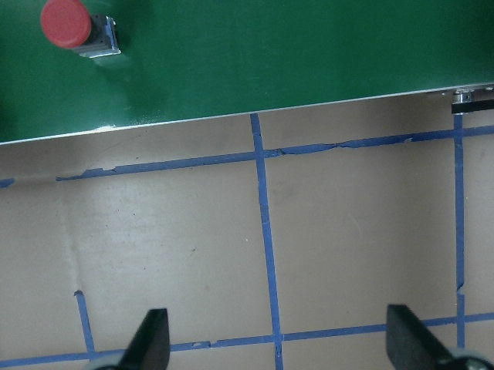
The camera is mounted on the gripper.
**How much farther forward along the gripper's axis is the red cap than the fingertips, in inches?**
5.5 inches

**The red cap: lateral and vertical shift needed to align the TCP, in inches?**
6.2 inches to the left, 7.0 inches up

